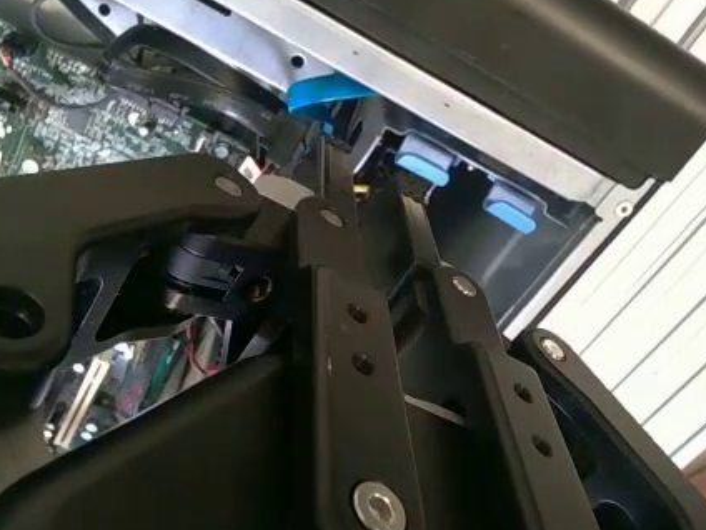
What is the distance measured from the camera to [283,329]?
101 mm

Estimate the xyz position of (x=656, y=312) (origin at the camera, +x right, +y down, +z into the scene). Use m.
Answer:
(0.189, 0.029, 0.416)

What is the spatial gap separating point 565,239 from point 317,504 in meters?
0.161

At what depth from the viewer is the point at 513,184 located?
0.649ft

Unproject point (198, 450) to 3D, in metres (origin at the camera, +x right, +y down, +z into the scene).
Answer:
(-0.017, 0.020, 0.072)

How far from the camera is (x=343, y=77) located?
184 millimetres

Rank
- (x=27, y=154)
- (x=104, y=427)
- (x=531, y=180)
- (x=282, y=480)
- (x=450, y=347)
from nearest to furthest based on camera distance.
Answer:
(x=282, y=480)
(x=450, y=347)
(x=531, y=180)
(x=27, y=154)
(x=104, y=427)

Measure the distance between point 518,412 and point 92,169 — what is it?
71mm

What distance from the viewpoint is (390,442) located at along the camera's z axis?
3.03 inches

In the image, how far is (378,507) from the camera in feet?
0.225

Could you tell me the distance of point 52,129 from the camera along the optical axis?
0.334 meters

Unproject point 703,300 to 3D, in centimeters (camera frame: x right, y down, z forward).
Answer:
(21.6, 2.2, 41.2)

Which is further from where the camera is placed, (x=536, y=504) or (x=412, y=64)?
(x=412, y=64)

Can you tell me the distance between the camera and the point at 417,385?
0.373ft

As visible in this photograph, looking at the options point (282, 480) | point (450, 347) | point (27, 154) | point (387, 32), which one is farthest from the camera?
point (27, 154)

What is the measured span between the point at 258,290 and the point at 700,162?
0.325m

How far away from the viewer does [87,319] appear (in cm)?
9.9

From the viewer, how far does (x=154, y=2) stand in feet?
0.740

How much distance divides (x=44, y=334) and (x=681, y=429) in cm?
49.0

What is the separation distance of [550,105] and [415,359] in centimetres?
9.0

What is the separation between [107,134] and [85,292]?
26.3cm

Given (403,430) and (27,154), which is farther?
(27,154)
